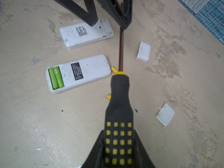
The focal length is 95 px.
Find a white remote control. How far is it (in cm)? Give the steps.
Position in the image: (87, 73)
Opposite edges: (74, 60), (81, 85)
Span in pixels = √((81 - 74)² + (85 - 60)²) = 26 px
True span ≈ 5.4 cm
Distance = focal length · true span / span in pixels = 95 · 5.4 / 26 = 19.7 cm
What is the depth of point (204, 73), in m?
0.316
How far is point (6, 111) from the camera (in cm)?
17.7
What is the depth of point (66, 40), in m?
0.220
